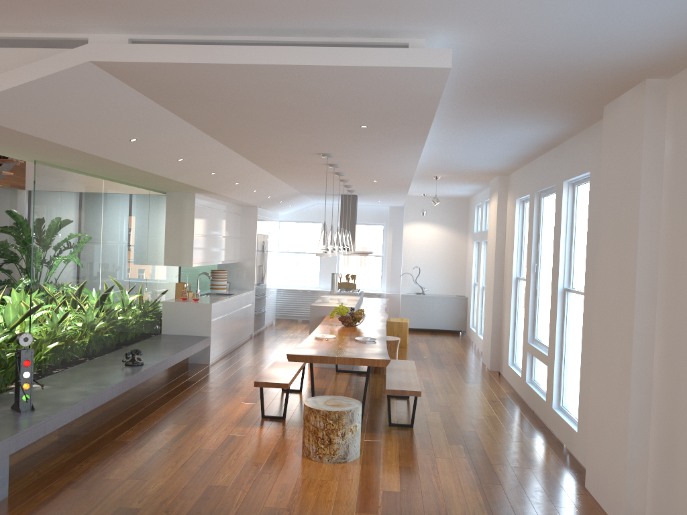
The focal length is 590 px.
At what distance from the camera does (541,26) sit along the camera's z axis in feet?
9.06

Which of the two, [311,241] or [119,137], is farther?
[311,241]

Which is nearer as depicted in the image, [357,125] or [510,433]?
[357,125]

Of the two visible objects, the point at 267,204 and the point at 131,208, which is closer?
the point at 131,208

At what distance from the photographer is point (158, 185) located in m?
6.95

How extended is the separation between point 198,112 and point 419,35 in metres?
1.80

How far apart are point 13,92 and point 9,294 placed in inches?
255

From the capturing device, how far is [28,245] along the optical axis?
7469mm

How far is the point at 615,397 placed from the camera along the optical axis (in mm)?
3762

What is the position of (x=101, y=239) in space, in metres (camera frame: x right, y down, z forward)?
(-2.52, -0.19, 6.21)

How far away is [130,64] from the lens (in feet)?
9.86

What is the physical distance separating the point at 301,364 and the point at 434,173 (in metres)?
3.49

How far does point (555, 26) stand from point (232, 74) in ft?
5.27

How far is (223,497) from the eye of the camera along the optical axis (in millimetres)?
3831

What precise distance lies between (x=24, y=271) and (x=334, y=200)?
228 inches

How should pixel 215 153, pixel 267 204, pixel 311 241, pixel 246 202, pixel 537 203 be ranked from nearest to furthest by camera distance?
pixel 215 153 < pixel 537 203 < pixel 246 202 < pixel 267 204 < pixel 311 241

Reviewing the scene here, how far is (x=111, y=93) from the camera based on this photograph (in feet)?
11.4

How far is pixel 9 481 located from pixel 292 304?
29.5 feet

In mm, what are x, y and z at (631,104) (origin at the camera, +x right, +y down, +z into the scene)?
(1795, -951, 3707)

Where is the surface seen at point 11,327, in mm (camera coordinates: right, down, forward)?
(-2931, 619, 5257)

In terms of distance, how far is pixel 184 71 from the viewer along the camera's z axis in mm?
3099

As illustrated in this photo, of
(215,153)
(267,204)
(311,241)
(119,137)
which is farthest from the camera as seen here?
(311,241)

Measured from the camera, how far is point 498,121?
15.7ft
